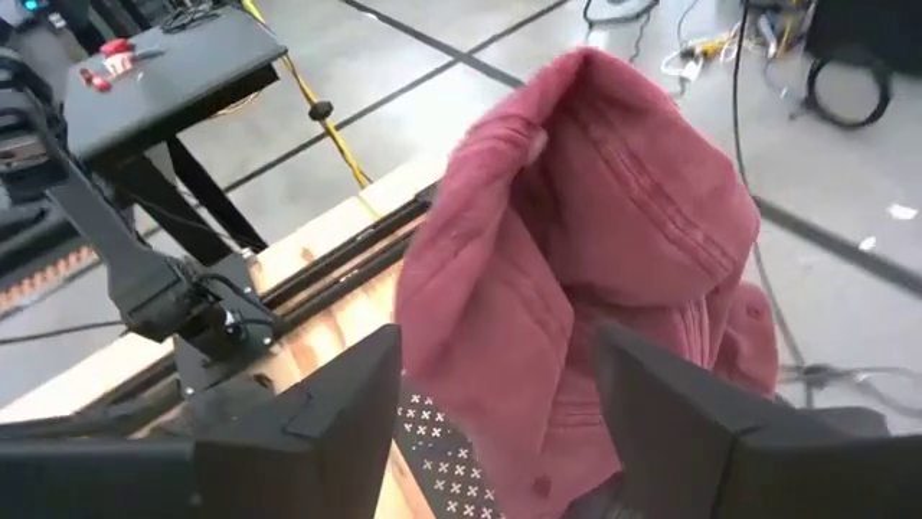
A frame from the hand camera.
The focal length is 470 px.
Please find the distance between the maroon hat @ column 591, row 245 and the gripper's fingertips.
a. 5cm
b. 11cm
b.
